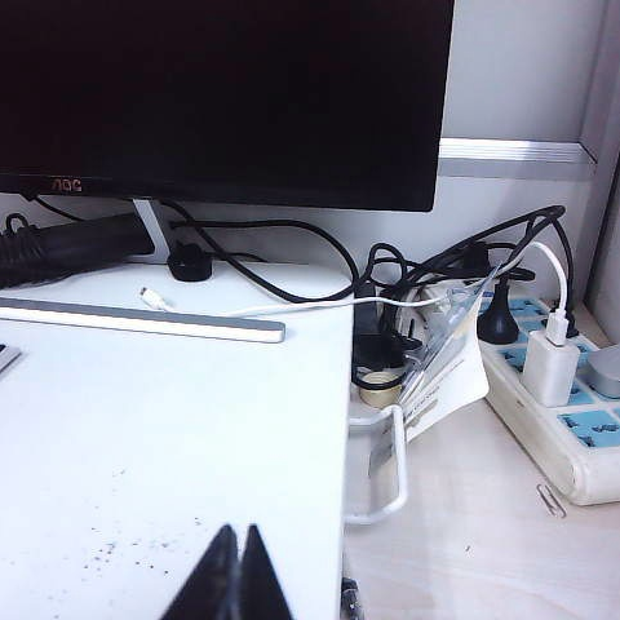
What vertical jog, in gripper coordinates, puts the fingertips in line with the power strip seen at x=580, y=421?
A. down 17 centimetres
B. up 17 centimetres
A.
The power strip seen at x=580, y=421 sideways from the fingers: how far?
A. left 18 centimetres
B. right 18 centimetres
B.
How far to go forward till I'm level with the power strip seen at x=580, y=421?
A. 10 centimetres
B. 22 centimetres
B.
